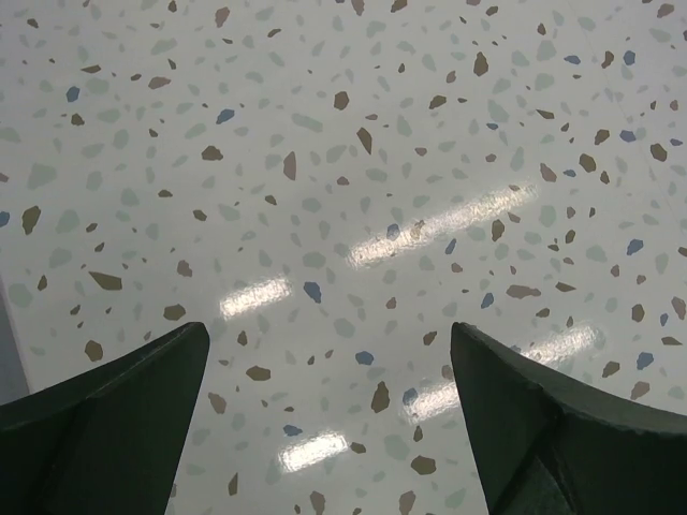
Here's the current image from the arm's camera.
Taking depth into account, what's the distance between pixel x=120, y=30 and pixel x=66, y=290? approximately 25.3 cm
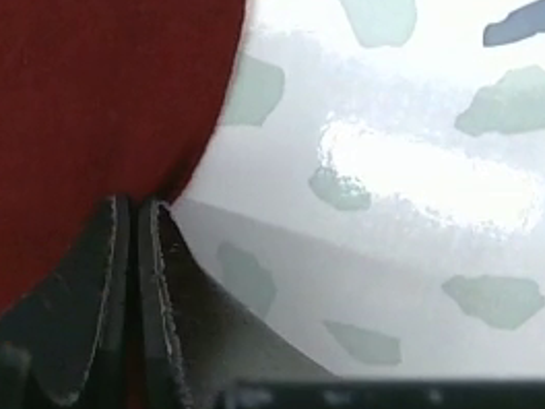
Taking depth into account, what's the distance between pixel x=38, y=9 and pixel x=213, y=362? approximately 9.1 cm
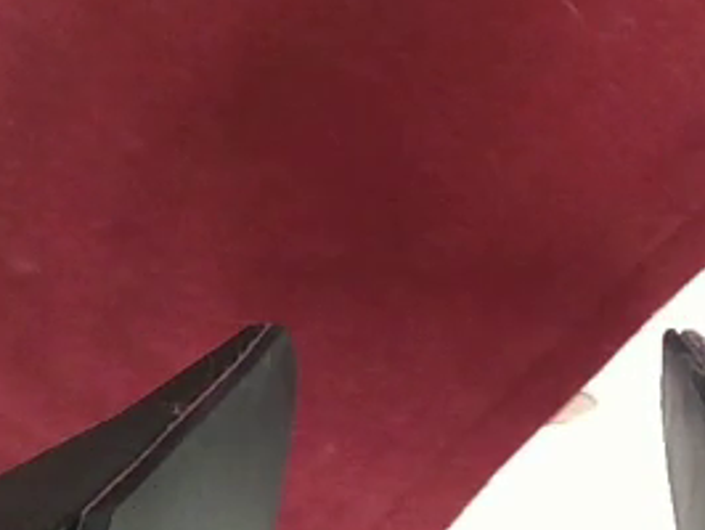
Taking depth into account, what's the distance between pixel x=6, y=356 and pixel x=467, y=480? approximately 7.8 cm
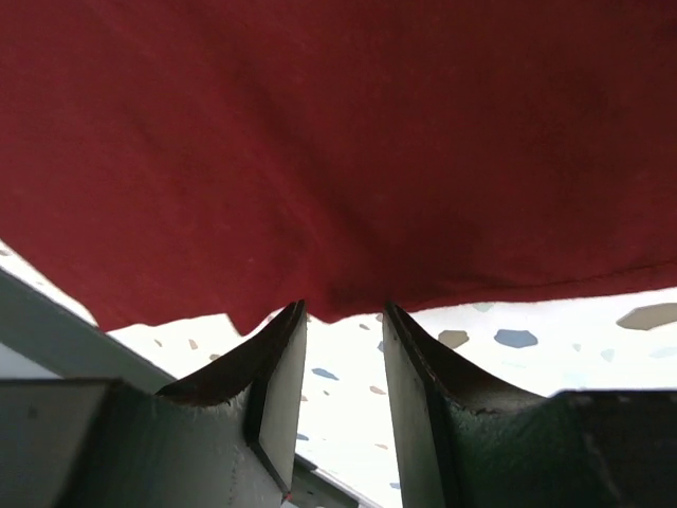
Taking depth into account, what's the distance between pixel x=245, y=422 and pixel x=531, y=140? approximately 9.7 cm
